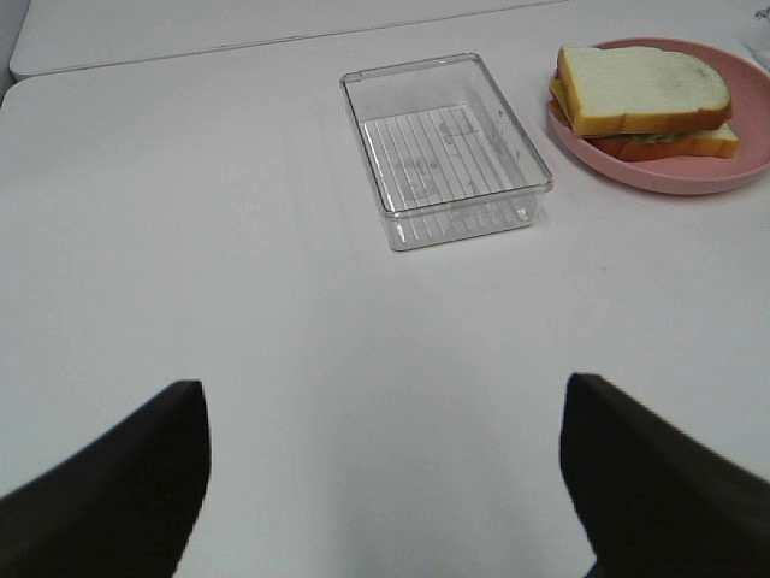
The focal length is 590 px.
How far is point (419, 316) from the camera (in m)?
0.431
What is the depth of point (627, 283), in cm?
44.5
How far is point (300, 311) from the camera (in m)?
0.437
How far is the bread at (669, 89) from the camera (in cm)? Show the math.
Real span ≈ 13.4 cm
Edges: (565, 91), (728, 89)
Apparent span = √((728 - 565)² + (91 - 89)²) = 163 px
Depth = focal length × real span / apparent span = 590 × 13.4 / 163 = 48.5 cm
